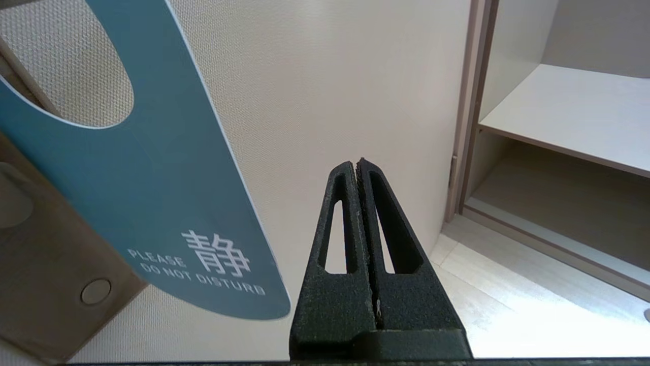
Judging by eye, the lock plate at (x=61, y=284) is 14.9 centimeters from the camera.
Measured point to point, the blue sign at (x=168, y=203) and point (x=546, y=70) are 128.4 centimeters apart.
Of the blue sign at (x=168, y=203) and point (x=136, y=240), the one nearer the lens is the blue sign at (x=168, y=203).
The depth of point (x=260, y=261) is 13.3 centimeters.
Looking at point (x=44, y=315) and point (x=546, y=70), the one further back is point (x=546, y=70).
